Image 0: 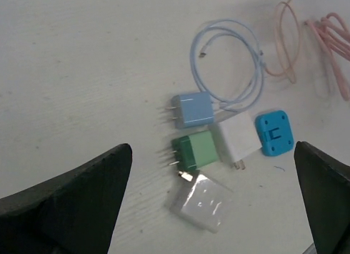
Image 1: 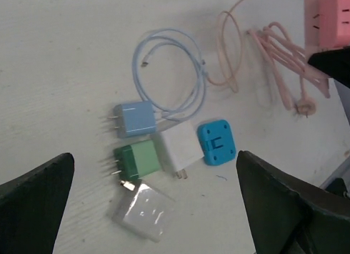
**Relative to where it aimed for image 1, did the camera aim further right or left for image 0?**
left

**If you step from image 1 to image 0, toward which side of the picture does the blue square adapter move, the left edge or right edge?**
right edge

